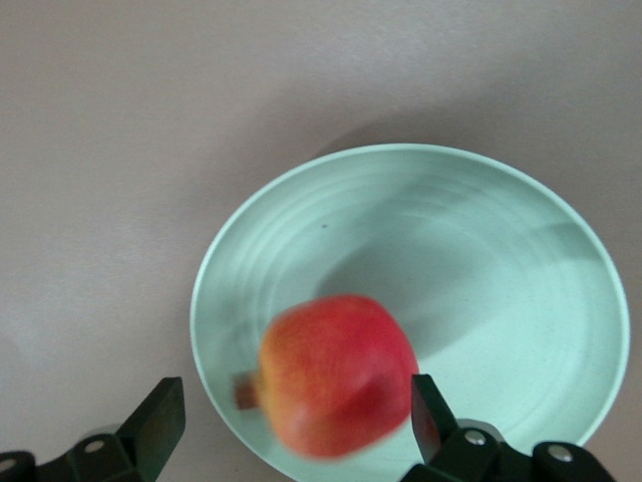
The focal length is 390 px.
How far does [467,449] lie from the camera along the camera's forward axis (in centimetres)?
10.0

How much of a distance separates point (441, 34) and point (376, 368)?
0.16 m

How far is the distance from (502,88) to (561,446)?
15.6cm

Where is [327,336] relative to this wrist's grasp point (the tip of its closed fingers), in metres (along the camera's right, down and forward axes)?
(0.013, -0.018, 0.009)

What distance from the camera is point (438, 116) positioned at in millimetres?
194

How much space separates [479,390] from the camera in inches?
9.27

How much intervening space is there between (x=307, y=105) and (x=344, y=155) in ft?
0.12

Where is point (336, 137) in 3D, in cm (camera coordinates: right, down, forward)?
(0.7, -5.6, 20.5)

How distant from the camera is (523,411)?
23.1 centimetres

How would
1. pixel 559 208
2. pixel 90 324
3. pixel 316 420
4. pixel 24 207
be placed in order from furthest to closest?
pixel 90 324 → pixel 24 207 → pixel 559 208 → pixel 316 420

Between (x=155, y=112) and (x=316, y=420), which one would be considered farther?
(x=155, y=112)

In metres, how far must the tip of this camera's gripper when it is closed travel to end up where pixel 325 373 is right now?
0.01

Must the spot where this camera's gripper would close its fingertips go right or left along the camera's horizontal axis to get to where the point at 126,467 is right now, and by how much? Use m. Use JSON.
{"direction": "left", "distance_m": 0.036}

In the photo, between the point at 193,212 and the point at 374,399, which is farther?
the point at 193,212

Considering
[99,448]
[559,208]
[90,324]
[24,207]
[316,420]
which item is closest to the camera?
[99,448]

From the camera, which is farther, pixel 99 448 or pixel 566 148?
pixel 566 148

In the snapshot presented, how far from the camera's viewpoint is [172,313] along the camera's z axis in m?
0.26

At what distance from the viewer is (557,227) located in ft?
0.62

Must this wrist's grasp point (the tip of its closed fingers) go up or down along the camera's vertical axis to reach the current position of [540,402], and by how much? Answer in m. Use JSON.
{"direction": "down", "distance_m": 0.034}

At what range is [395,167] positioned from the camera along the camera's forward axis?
0.625 ft

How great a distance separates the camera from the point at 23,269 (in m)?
0.26

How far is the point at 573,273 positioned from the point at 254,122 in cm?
18.5

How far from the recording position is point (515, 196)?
7.44 inches

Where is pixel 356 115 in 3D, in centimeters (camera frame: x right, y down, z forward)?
(1.7, -6.5, 20.0)

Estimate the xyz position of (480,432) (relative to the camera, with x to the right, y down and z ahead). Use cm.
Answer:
(4.3, 5.2, 10.6)

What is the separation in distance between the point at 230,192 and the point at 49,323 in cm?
17.6

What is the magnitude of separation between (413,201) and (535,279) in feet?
0.26
